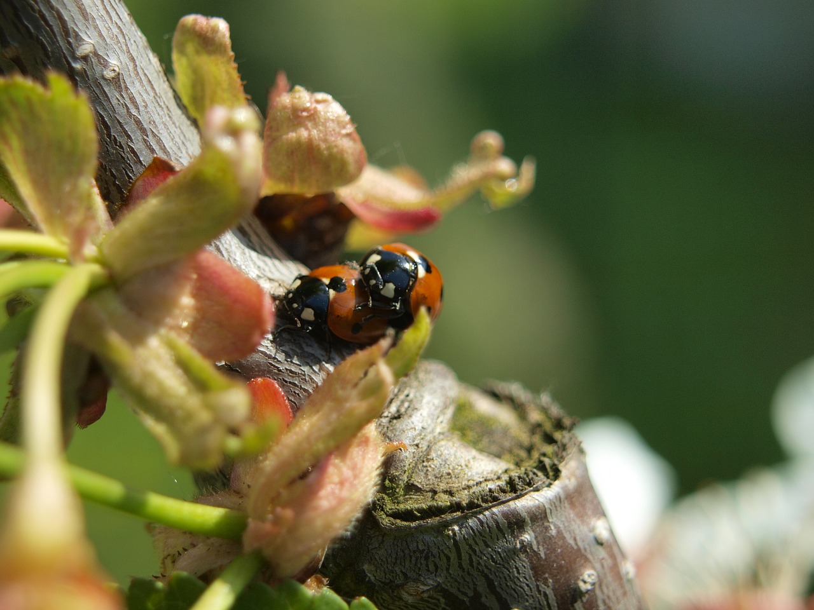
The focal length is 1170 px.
1. width of the mating ladybug pair, in centimetres? Format: JSON
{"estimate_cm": 0.6}
2. width of the green leaf seen at column 163, row 380, in centimetres? Format: JSON
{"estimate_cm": 0.4}
3. The mating ladybug pair: how long, in centimetres? Format: JSON
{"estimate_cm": 1.2}
